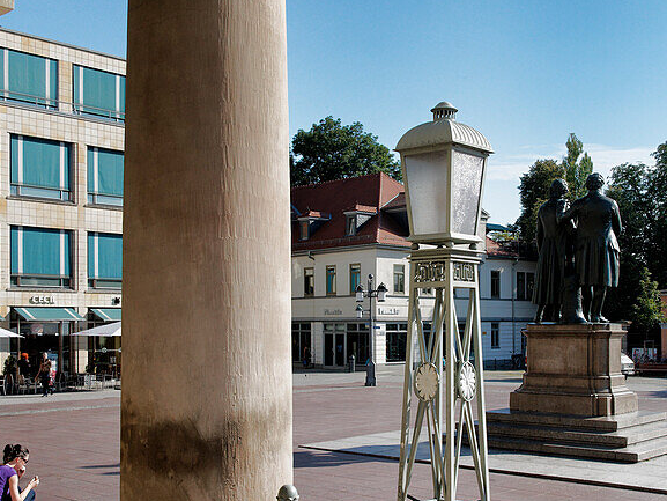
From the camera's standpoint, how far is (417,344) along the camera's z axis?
5816mm

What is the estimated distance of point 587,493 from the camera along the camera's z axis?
404 inches

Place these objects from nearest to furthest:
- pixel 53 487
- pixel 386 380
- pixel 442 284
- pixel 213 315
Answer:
pixel 213 315 → pixel 442 284 → pixel 53 487 → pixel 386 380

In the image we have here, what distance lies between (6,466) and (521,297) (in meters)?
47.0

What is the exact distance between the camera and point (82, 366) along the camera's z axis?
35439mm

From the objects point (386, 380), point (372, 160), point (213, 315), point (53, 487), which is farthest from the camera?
point (372, 160)

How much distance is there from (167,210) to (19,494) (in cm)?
524

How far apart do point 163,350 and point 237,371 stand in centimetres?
33

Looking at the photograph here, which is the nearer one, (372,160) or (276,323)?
(276,323)

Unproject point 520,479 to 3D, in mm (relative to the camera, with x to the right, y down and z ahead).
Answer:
(2467, 3015, 11330)

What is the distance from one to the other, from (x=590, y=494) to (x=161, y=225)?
26.1ft

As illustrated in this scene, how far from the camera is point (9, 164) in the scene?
33.2m

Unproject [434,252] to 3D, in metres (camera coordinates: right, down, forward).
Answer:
(0.63, 0.01, 5.40)

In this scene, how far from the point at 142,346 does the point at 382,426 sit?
14.8 m

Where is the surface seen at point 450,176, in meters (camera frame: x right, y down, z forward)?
(0.72, -0.46, 5.37)

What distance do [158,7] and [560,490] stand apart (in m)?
8.47

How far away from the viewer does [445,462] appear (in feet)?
17.1

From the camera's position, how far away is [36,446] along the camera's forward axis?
16.0m

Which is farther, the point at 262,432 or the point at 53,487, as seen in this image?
the point at 53,487

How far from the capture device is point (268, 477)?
3.96 meters

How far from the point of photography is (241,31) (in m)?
3.96

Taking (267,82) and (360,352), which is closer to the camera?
(267,82)

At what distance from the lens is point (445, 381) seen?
5395 millimetres
